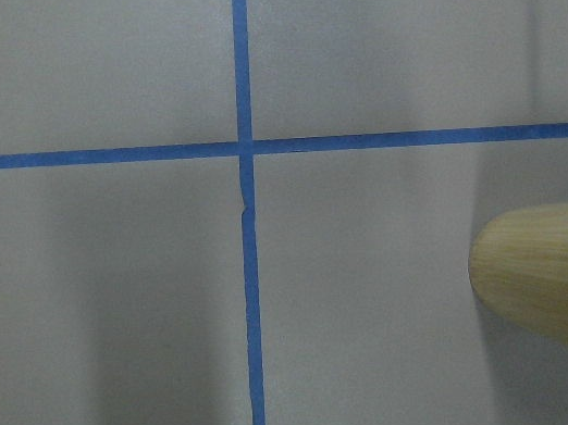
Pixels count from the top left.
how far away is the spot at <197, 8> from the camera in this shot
0.359 meters
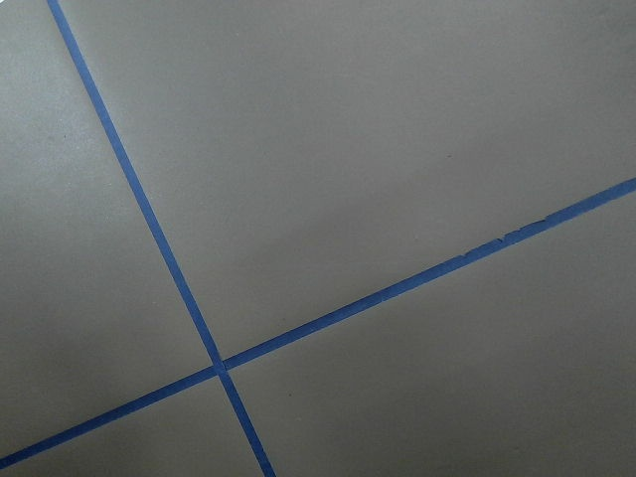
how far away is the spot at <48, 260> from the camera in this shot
0.446 meters
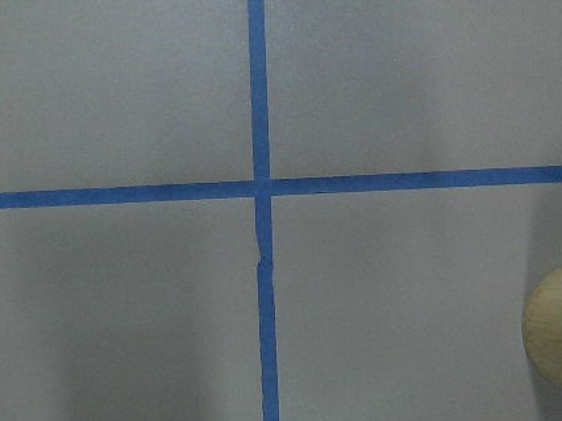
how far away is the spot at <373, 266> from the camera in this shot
0.372 meters
